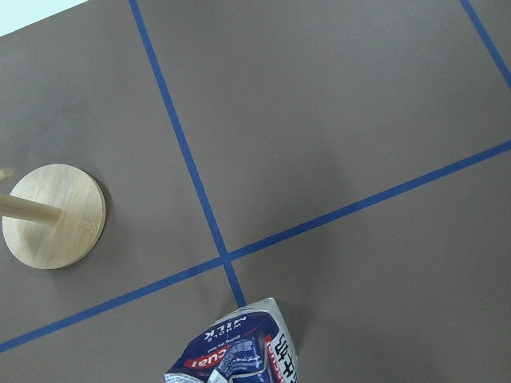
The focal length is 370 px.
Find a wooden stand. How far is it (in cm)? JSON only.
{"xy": [53, 211], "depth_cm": 43.4}
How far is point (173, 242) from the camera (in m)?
0.443
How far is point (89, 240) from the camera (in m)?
0.437
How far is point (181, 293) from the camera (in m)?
0.431
